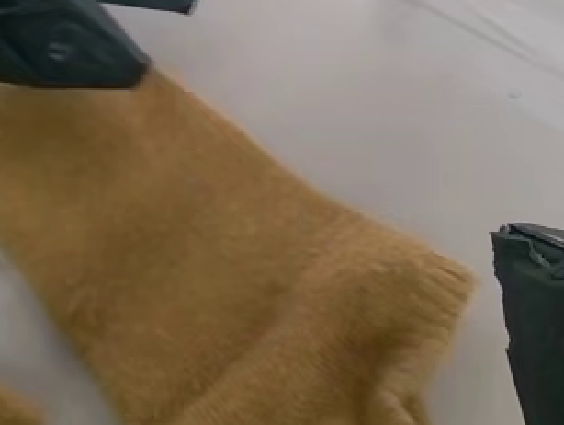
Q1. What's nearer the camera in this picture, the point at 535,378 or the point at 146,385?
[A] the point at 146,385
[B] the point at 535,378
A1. [B] the point at 535,378

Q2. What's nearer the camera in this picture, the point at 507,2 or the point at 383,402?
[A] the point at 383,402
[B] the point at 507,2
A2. [A] the point at 383,402

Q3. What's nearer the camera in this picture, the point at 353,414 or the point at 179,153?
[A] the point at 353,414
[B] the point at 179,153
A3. [A] the point at 353,414

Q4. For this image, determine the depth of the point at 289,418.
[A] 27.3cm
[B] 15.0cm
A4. [B] 15.0cm

